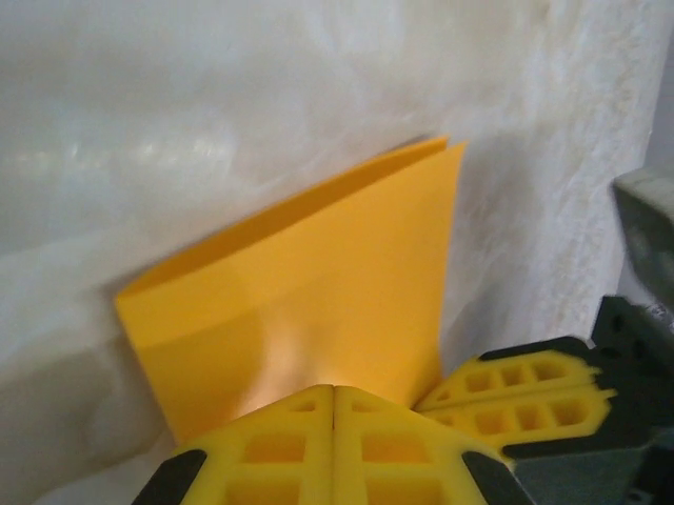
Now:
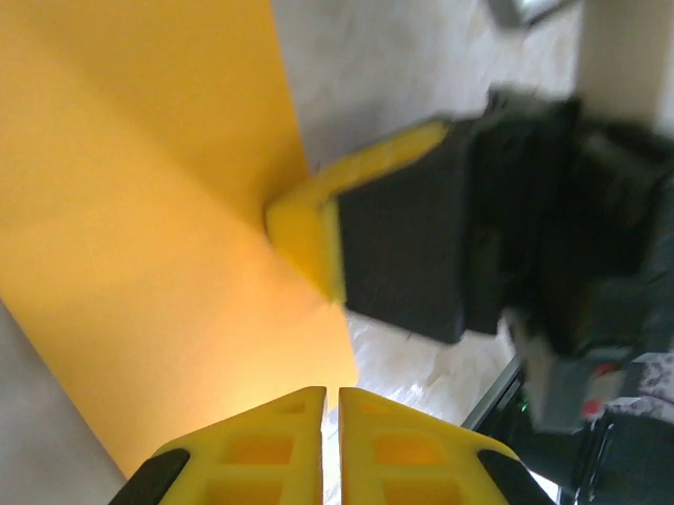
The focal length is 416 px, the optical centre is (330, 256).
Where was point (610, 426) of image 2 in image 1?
out of view
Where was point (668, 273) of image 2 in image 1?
out of view
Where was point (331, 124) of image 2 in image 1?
[465, 331]
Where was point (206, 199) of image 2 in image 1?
hidden
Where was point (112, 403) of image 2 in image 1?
out of view
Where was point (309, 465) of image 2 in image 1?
on the gripper
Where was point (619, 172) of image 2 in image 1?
out of view
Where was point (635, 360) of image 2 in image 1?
out of view
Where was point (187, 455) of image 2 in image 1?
on the gripper
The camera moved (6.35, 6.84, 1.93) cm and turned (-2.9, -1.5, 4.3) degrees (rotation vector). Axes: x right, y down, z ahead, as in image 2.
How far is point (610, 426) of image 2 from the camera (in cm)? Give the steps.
Same point in image 1: out of view, so can't triangulate
Depth by eye ≈ 32.0 cm
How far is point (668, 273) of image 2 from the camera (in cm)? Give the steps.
Same point in image 1: out of view, so can't triangulate
Depth by eye ≈ 7.7 cm
